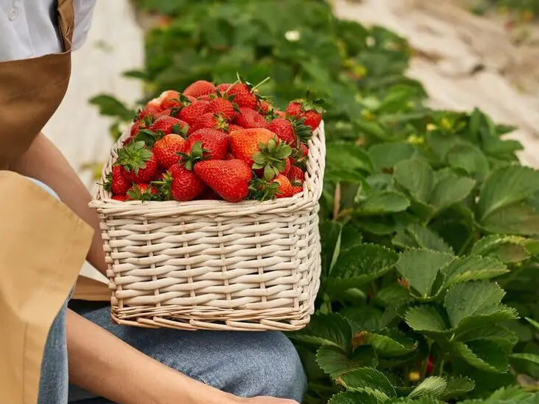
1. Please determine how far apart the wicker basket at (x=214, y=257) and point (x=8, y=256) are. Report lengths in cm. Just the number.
23
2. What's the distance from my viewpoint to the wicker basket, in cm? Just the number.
158
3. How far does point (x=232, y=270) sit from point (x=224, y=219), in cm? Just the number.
6
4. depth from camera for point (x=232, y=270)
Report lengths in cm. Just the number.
158
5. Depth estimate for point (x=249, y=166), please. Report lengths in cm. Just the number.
160
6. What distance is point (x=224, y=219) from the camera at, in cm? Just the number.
157
